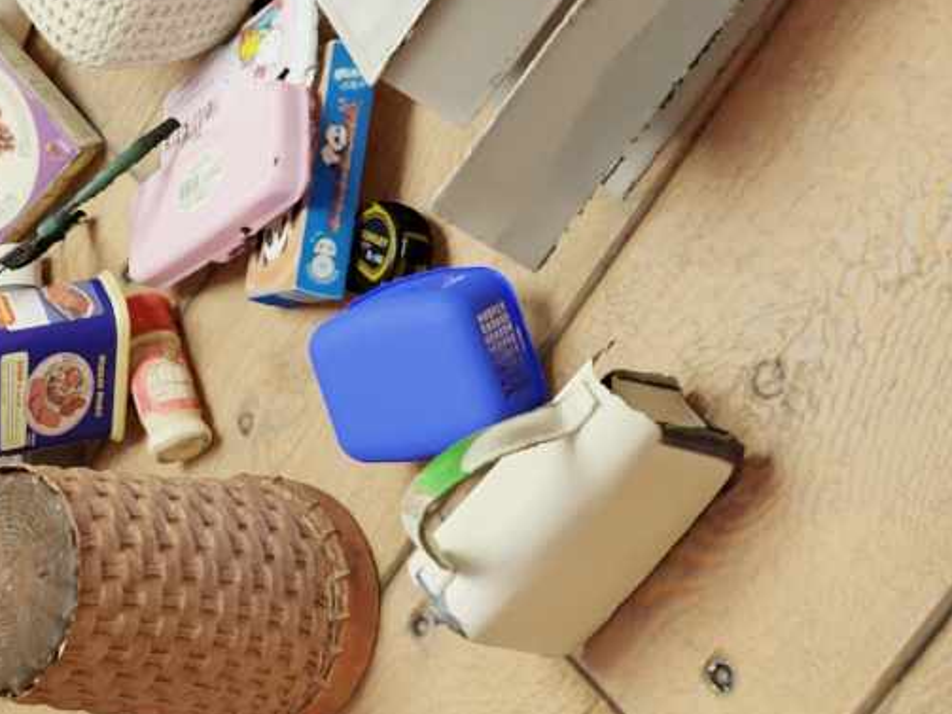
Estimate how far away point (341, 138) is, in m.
1.026
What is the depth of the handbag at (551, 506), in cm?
82.9
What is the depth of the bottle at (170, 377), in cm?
110.8
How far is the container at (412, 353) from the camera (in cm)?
94.0
